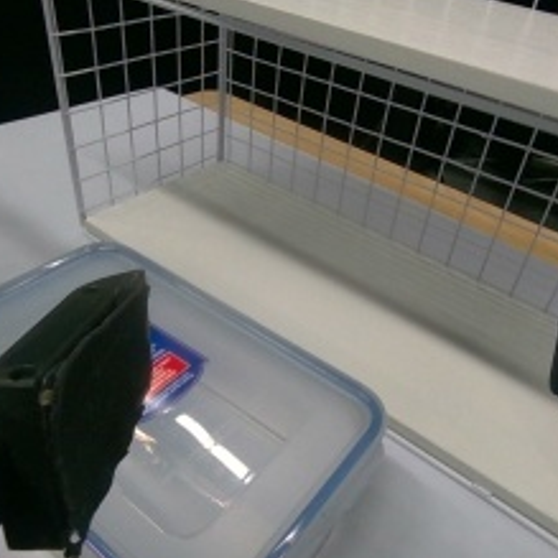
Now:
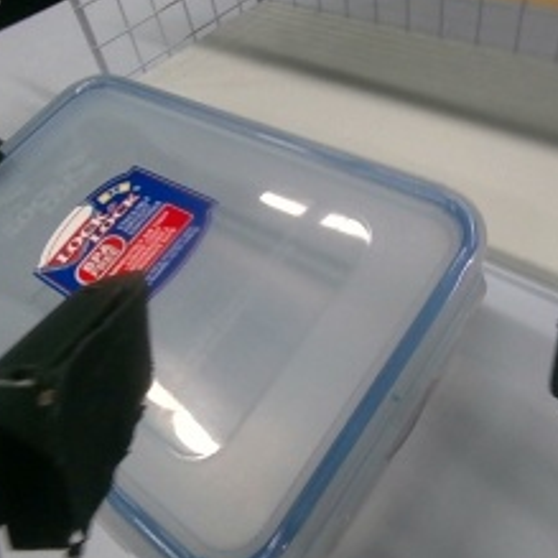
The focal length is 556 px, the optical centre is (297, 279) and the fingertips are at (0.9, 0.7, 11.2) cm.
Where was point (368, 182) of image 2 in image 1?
[309, 365]
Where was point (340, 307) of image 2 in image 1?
[285, 455]
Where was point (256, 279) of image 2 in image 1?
[229, 424]
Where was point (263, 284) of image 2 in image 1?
[234, 429]
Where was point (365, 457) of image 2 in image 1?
[297, 555]
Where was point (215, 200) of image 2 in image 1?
[207, 358]
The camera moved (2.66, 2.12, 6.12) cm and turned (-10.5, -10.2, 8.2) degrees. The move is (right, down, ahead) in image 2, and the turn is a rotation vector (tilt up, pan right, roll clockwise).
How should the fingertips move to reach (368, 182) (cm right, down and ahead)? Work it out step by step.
Match in image 1: (309, 365)
Lens distortion: small
Corrected for the turn = (309, 365) rotated by (10.5, 10.2, -8.2) degrees = (414, 253)
Parallax in y = 253 - 182 = 71 px
Pixels from centre = 253 - 279 = -26 px
Depth = (focal length · move down - pixels from centre · move ahead) / parallax = (556 · 2.12 - (-26) · 6.12) / 71 = (1178.72 - (-159.12)) / 71 = 1337.84 / 71 = 18.8 cm
Right of the camera = (x - centre x) · depth / focal length = (368 - 297) · 18.8 / 556 = 2.4 cm
Down from the camera = (y - centre y) · depth / focal length = (182 - 279) · 18.8 / 556 = -3.3 cm
Offset = (right, down, depth) - fingertips = (2.4, -3.3, 18.8) - (0.9, 0.7, 11.2) = (1.5, -4.0, 7.6) cm
Would the fingertips close on that exact spot? no
